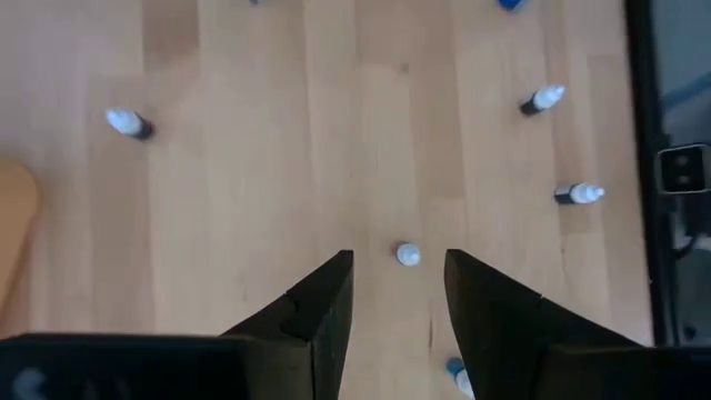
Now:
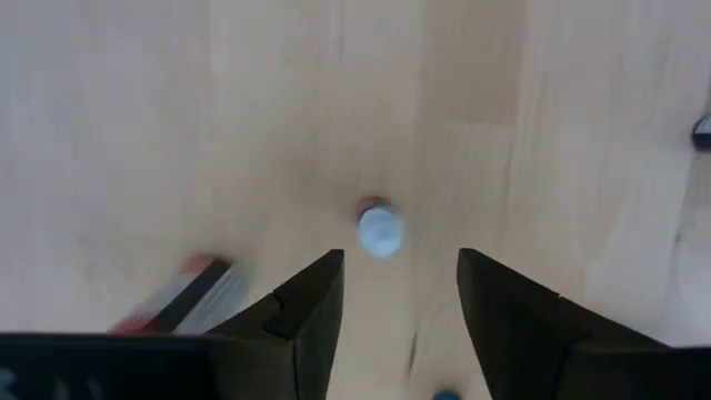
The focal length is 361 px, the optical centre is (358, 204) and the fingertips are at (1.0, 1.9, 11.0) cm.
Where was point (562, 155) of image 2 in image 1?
[492, 210]
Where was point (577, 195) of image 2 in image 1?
[504, 230]
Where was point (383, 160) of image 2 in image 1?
[402, 219]
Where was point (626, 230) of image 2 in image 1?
[533, 248]
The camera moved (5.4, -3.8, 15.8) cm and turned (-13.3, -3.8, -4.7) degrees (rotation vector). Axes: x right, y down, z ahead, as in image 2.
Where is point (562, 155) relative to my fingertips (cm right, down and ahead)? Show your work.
In image 1: (492, 210)
Lens distortion: small
With the camera's turn undone = (492, 210) rotated by (13.3, 3.8, 4.7) degrees = (526, 137)
Shift in x = 526 − 562 = -36 px
Pixels from centre = 526 − 358 = 168 px
Depth = (focal length × move right − pixels from centre × move ahead) / shift = (361 × 5.4 − 168 × 15.8) / (-36) = (1949.4 − 2654.4) / (-36) = -705 / (-36) = 19.6 cm
Right of the camera ≈ 11.2 cm
Down from the camera ≈ -2.7 cm
From the fingertips = (right, down, depth) − fingertips = (11.2, -2.7, 19.6) − (1.0, 1.9, 11.0) = (10.2, -4.6, 8.6) cm
Between the fingers? no
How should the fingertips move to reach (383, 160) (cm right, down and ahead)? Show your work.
In image 1: (402, 219)
Lens distortion: small
With the camera's turn undone = (402, 219) rotated by (13.3, 3.8, 4.7) degrees = (430, 139)
Shift in x = 430 − 383 = 47 px
Pixels from centre = 430 − 358 = 72 px
Depth = (focal length × move right − pixels from centre × move ahead) / shift = (361 × 5.4 − 72 × 15.8) / 47 = (1949.4 − 1137.6) / 47 = 811.8 / 47 = 17.3 cm
Right of the camera = (x − centre x) × depth / focal length = (383 − 358) × 17.3 / 361 = 1.2 cm
Down from the camera = (y − centre y) × depth / focal length = (160 − 204) × 17.3 / 361 = -2.1 cm
From the fingertips = (right, down, depth) − fingertips = (1.2, -2.1, 17.3) − (1.0, 1.9, 11.0) = (0.2, -4.0, 6.3) cm
Between the fingers? no
